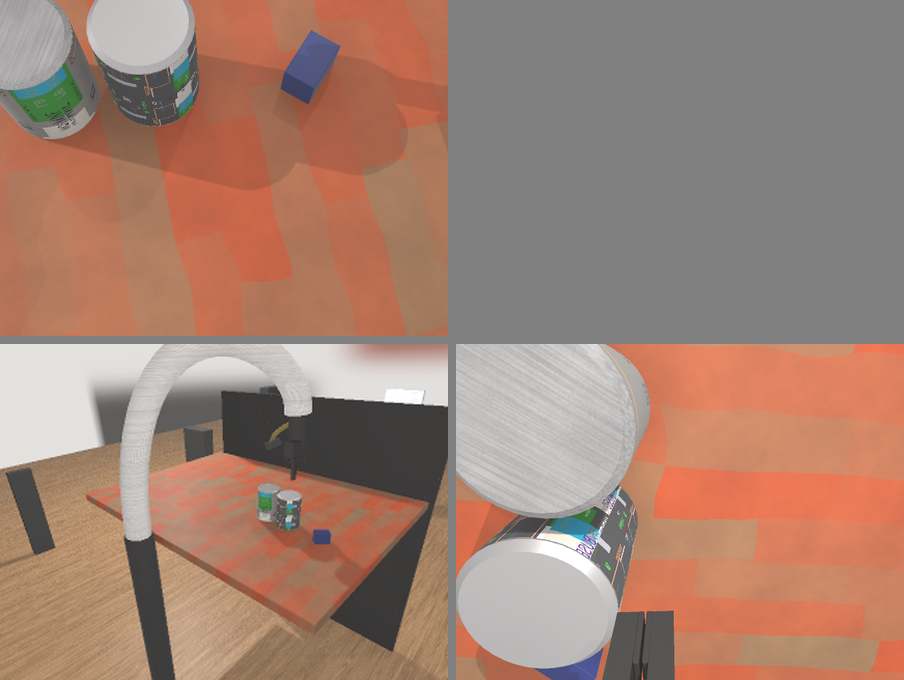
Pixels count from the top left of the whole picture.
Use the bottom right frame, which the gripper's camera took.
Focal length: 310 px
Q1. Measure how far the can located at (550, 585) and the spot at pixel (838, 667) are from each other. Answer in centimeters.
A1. approximately 30.7 centimetres

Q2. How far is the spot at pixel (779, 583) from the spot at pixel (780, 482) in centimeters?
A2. approximately 9.3 centimetres

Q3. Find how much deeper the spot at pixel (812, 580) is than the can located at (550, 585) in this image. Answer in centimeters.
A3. approximately 13.7 centimetres

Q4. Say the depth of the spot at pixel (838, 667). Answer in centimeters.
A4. approximately 31.4 centimetres

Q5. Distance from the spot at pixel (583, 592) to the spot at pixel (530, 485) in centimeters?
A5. approximately 5.2 centimetres

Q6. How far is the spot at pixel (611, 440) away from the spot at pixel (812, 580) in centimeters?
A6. approximately 22.9 centimetres

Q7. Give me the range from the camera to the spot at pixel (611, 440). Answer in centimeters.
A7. approximately 11.3 centimetres

